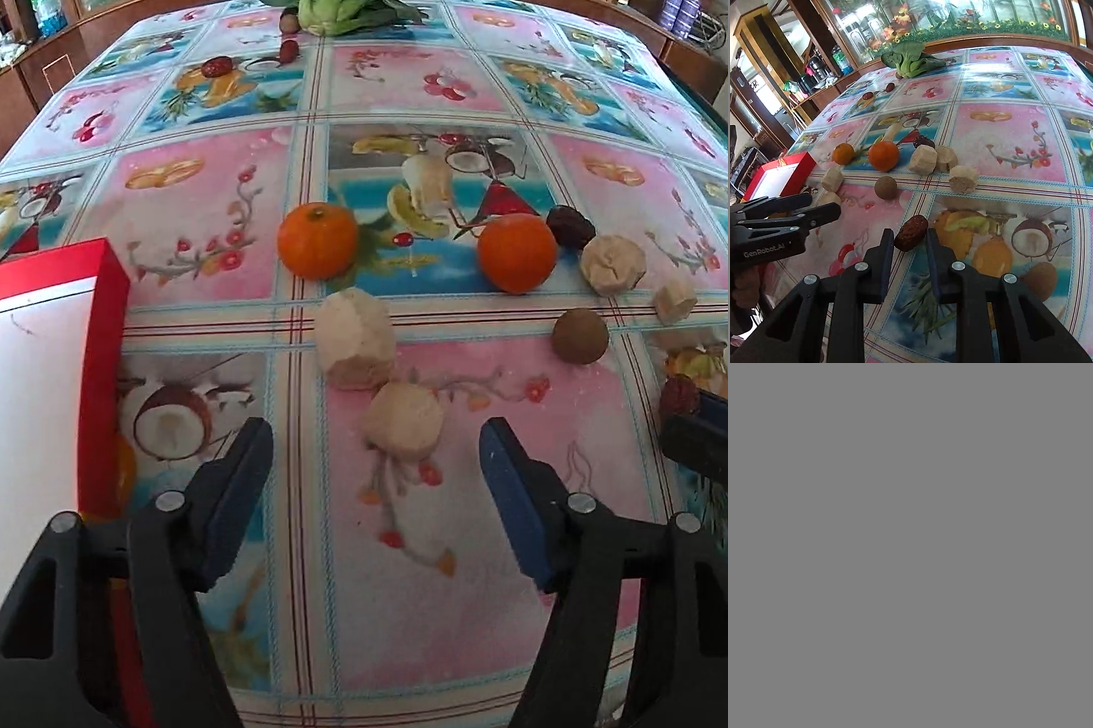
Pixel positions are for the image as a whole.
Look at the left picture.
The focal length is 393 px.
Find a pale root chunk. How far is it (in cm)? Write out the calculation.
Position in the image: (402, 419)
Edge pixels: (371, 402), (440, 436)
Apparent size = √((440 - 371)² + (436 - 402)²) = 77 px
Physical size ≈ 2.5 cm
Depth = focal length × physical size / apparent size = 393 × 2.5 / 77 = 12.8 cm
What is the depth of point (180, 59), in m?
0.286
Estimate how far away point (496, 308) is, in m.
0.155
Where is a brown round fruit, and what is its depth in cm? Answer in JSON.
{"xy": [580, 336], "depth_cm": 13.3}
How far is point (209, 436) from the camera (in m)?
0.125
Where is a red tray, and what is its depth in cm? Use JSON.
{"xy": [105, 314], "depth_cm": 12.7}
